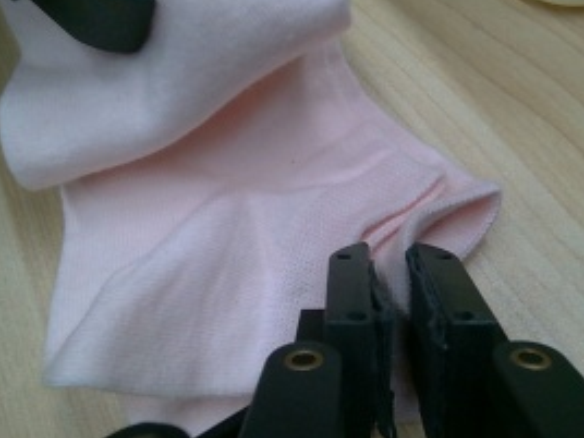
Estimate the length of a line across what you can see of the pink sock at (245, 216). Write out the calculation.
True size ≈ 9.8 cm
Edge pixels: (65, 255), (461, 170)
Size in pixels = √((461 − 65)² + (255 − 170)²) = 405 px
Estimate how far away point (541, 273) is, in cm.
11.9
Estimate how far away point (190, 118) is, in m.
0.098
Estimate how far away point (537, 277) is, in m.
0.118
